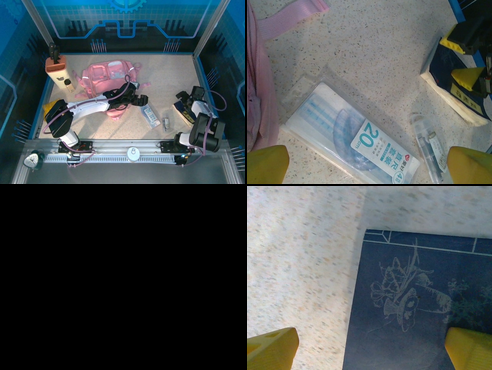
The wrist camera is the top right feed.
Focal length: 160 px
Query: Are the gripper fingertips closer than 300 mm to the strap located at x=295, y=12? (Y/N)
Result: Y.
